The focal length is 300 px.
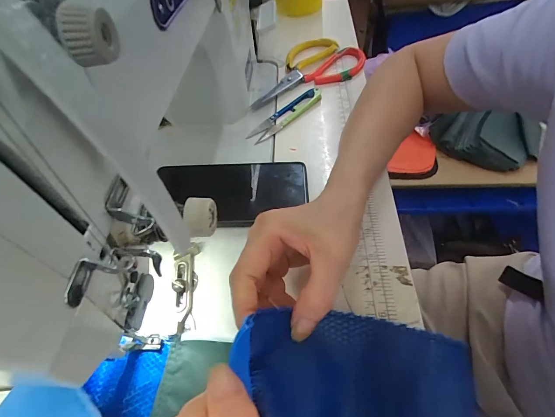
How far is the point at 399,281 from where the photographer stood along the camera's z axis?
0.838ft

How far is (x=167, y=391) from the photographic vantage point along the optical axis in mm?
214

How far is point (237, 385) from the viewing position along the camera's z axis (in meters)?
0.141

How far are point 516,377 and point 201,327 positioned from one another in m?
0.349

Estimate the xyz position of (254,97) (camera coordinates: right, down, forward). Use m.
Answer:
(-0.032, -0.153, 0.423)

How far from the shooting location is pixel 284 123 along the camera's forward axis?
380 mm

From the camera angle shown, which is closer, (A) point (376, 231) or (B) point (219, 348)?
(B) point (219, 348)

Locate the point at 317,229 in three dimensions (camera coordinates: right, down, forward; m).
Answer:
(0.027, 0.015, 0.207)

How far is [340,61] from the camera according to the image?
0.459m

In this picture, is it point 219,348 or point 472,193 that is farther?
point 472,193

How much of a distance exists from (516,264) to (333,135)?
1.075 feet

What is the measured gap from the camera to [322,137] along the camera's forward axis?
36.5 cm

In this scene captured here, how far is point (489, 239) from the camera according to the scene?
951mm

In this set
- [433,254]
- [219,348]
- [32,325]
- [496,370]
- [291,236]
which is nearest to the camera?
[291,236]

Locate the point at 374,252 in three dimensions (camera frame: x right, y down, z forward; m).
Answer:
(0.086, 0.040, 0.273)

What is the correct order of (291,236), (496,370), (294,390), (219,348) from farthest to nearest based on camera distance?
(496,370) → (219,348) → (291,236) → (294,390)

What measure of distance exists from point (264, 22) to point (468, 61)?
316 mm

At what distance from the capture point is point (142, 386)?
8.49 inches

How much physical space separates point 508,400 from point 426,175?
38.7 cm

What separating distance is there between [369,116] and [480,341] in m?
0.305

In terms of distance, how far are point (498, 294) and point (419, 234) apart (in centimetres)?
33.6

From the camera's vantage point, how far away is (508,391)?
1.135 feet

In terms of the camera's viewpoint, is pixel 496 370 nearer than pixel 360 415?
No
